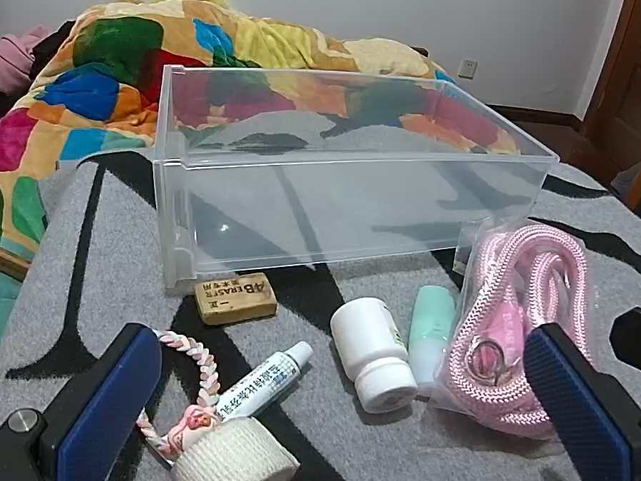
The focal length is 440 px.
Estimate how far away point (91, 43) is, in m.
0.612
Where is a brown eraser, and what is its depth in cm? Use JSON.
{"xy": [234, 297], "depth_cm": 21.2}
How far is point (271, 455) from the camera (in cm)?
12.2
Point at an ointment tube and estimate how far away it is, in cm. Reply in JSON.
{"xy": [266, 380], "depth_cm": 17.0}
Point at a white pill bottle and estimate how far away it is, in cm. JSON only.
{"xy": [371, 351], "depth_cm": 17.9}
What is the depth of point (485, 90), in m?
2.143
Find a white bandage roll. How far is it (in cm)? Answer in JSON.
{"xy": [234, 469], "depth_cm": 11.3}
